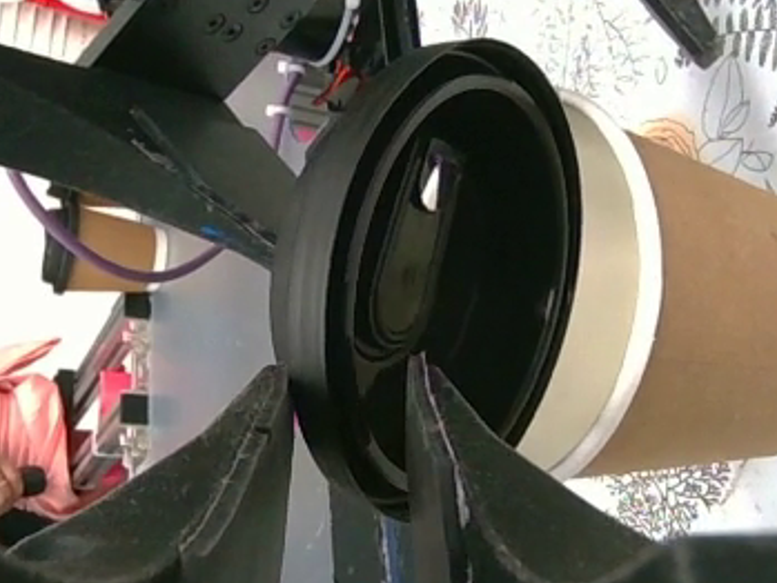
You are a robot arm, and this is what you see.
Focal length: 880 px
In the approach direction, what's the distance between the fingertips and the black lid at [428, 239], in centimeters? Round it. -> 3 cm.
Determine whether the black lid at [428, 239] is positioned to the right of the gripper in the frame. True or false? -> True.
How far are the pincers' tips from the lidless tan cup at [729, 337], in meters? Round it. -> 0.07 m.
